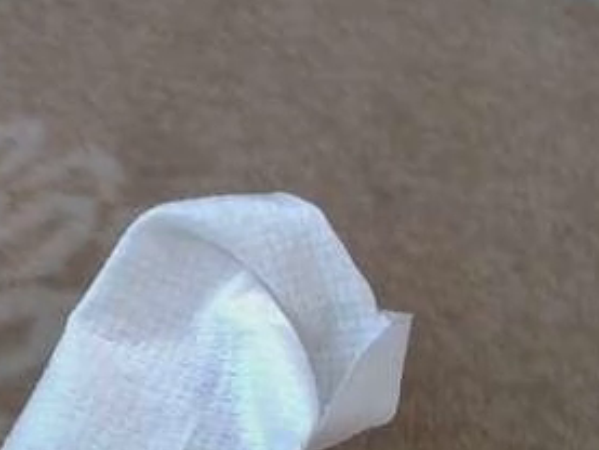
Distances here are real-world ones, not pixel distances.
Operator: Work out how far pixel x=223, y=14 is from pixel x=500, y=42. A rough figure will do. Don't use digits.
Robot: sixteen centimetres
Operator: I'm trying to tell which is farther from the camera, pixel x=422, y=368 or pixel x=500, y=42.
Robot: pixel x=500, y=42
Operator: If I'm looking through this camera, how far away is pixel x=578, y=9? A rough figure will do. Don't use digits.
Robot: fifty-seven centimetres
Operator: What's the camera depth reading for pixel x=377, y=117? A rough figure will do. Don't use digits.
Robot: forty-three centimetres
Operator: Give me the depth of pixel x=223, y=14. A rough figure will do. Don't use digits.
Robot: fifty centimetres
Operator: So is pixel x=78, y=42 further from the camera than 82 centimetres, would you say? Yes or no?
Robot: no
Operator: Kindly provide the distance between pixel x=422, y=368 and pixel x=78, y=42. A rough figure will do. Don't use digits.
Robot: twenty-six centimetres
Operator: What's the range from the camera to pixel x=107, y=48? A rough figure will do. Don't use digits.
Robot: forty-five centimetres
